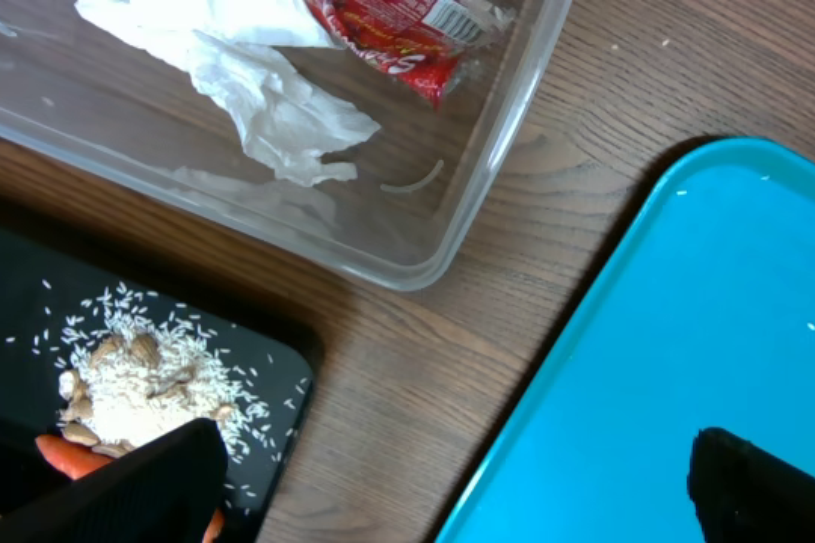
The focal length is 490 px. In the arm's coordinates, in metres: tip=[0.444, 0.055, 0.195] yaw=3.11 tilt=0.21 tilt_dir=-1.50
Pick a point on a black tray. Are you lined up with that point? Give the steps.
Black tray: pixel (36, 255)
Spot straight below the gripper: (466, 246)
Error right in the picture ≈ -0.261 m
Error up in the picture ≈ -0.010 m
Picture right, in the arm's axes = (cos(yaw), sin(yaw)) = (cos(3.11), sin(3.11)) = (-1.000, 0.032)
Picture up, in the arm's axes = (-sin(yaw), cos(yaw)) = (-0.032, -1.000)
Move = error right × picture right + error up × picture up = -0.261 × (-1.000, 0.032) + (-0.010) × (-0.032, -1.000) = (0.261, 0.002) m
Goal = tip + move = (0.444, 0.055) + (0.261, 0.002) = (0.705, 0.057) m
Length of the move = √(0.261² + 0.002²) = 0.261 m
Lined up (within 0.02 m)? 0.261 ≥ 0.02, so no
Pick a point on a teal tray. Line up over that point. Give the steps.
Teal tray: pixel (753, 326)
Spot straight below the gripper: (466, 246)
Error right in the picture ≈ 0.172 m
Error up in the picture ≈ -0.045 m
Picture right, in the arm's axes = (cos(yaw), sin(yaw)) = (cos(3.11), sin(3.11)) = (-1.000, 0.032)
Picture up, in the arm's axes = (-sin(yaw), cos(yaw)) = (-0.032, -1.000)
Move = error right × picture right + error up × picture up = 0.172 × (-1.000, 0.032) + (-0.045) × (-0.032, -1.000) = (-0.171, 0.051) m
Goal = tip + move = (0.444, 0.055) + (-0.171, 0.051) = (0.273, 0.106) m
Length of the move = √((-0.171)² + 0.051²) = 0.178 m
Already lined up (within 0.02 m)? 0.178 ≥ 0.02, so no
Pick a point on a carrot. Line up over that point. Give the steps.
Carrot: pixel (70, 457)
Spot straight below the gripper: (466, 246)
Error right in the picture ≈ -0.258 m
Error up in the picture ≈ -0.144 m
Picture right, in the arm's axes = (cos(yaw), sin(yaw)) = (cos(3.11), sin(3.11)) = (-1.000, 0.032)
Picture up, in the arm's axes = (-sin(yaw), cos(yaw)) = (-0.032, -1.000)
Move = error right × picture right + error up × picture up = -0.258 × (-1.000, 0.032) + (-0.144) × (-0.032, -1.000) = (0.263, 0.136) m
Goal = tip + move = (0.444, 0.055) + (0.263, 0.136) = (0.707, 0.191) m
Length of the move = √(0.263² + 0.136²) = 0.296 m
Already lined up (within 0.02 m)? 0.296 ≥ 0.02, so no
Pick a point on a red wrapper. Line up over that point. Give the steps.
Red wrapper: pixel (412, 36)
Spot straight below the gripper: (466, 246)
Error right in the picture ≈ -0.025 m
Error up in the picture ≈ 0.104 m
Picture right, in the arm's axes = (cos(yaw), sin(yaw)) = (cos(3.11), sin(3.11)) = (-1.000, 0.032)
Picture up, in the arm's axes = (-sin(yaw), cos(yaw)) = (-0.032, -1.000)
Move = error right × picture right + error up × picture up = -0.025 × (-1.000, 0.032) + 0.104 × (-0.032, -1.000) = (0.022, -0.105) m
Goal = tip + move = (0.444, 0.055) + (0.022, -0.105) = (0.466, -0.050) m
Length of the move = √(0.022² + (-0.105)²) = 0.107 m
Already lined up (within 0.02 m)? 0.107 ≥ 0.02, so no
